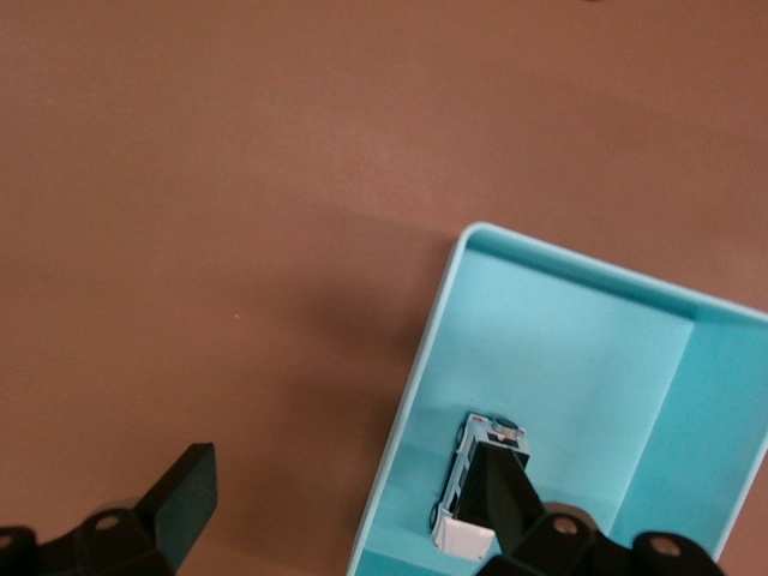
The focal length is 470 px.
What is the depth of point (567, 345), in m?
0.40
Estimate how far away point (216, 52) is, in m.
0.38
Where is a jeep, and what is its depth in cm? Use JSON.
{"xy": [462, 475], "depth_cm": 37.8}
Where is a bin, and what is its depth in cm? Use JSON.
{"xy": [576, 348], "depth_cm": 40.4}
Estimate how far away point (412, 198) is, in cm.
39.4
